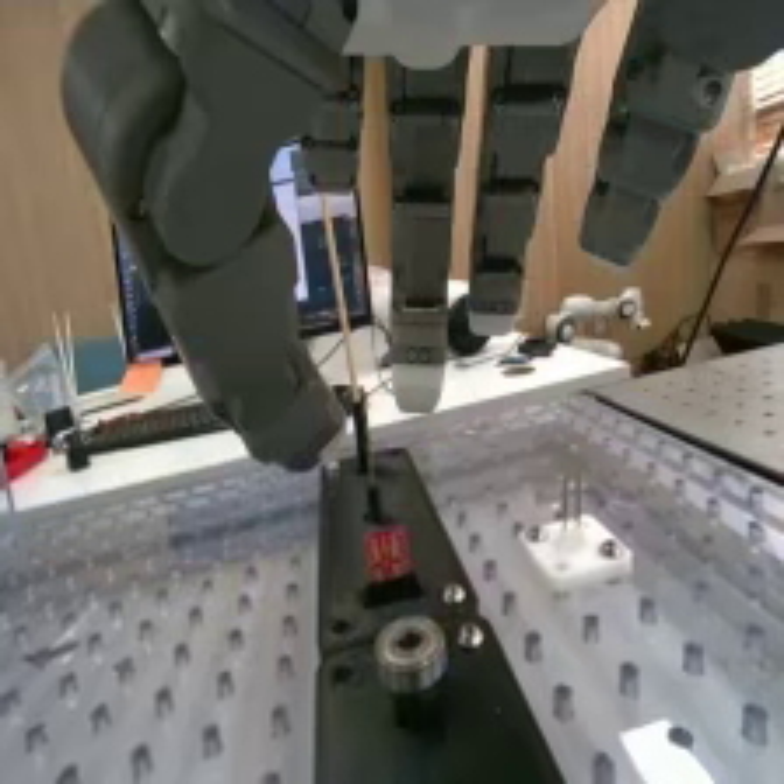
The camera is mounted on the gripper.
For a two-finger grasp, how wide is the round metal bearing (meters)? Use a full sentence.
The span of the round metal bearing from edge to edge is 0.023 m.

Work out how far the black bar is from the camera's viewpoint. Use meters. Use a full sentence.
Looking through the camera, the black bar is about 0.148 m away.

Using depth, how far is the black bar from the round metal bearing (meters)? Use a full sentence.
The distance of the black bar from the round metal bearing is about 0.027 m.

